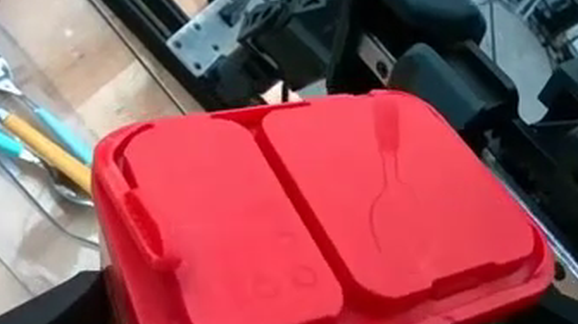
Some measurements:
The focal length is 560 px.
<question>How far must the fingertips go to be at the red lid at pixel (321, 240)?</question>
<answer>0.032m.</answer>
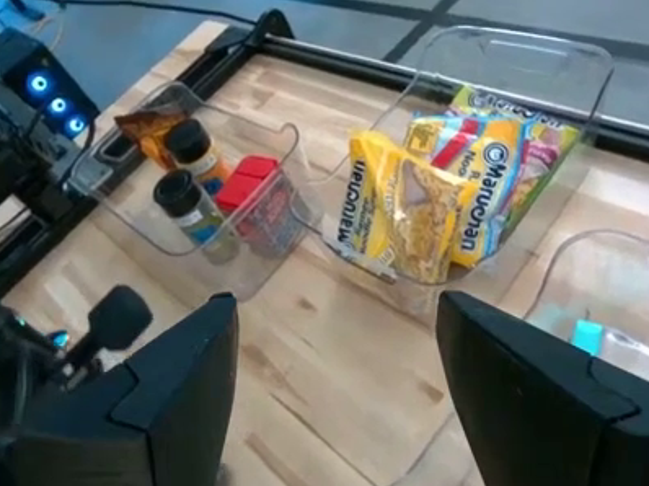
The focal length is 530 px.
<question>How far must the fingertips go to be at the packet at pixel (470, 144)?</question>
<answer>0.382m.</answer>
